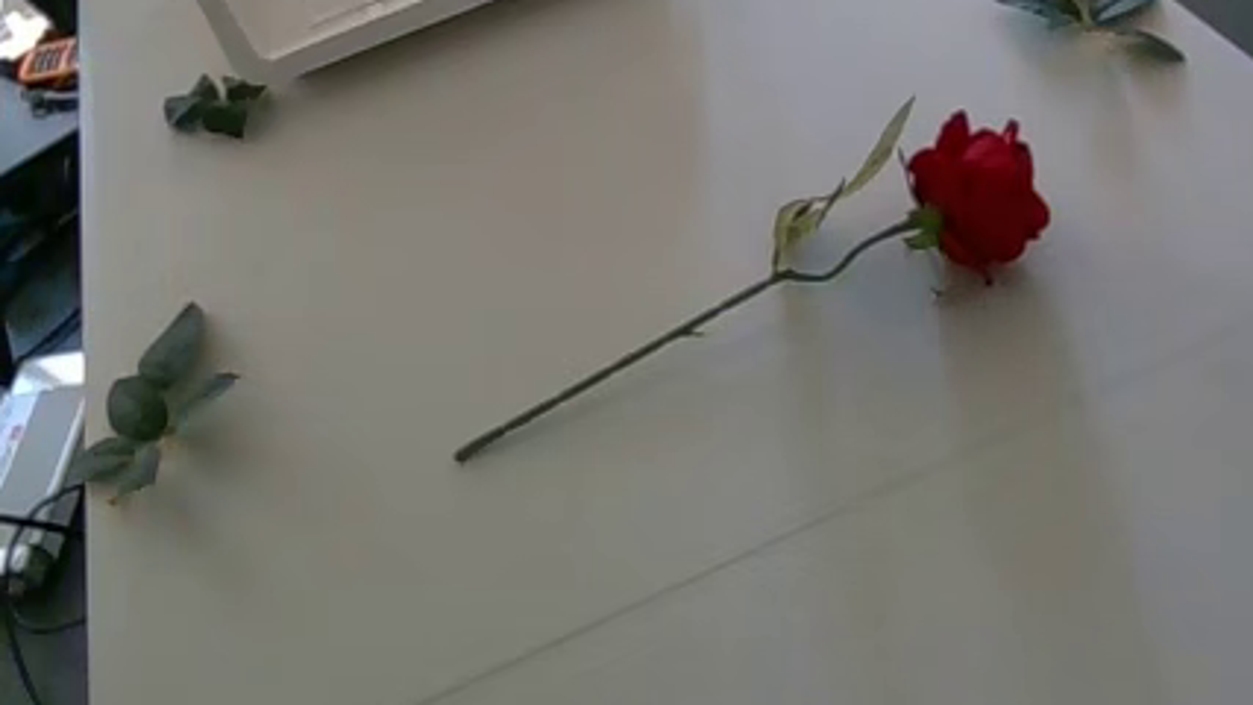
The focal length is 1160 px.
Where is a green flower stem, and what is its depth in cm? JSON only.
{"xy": [896, 230], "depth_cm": 63.8}
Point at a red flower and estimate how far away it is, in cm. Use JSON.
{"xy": [969, 198], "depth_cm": 58.6}
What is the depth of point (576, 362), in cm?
63.3
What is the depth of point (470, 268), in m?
0.696
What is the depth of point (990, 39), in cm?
76.5
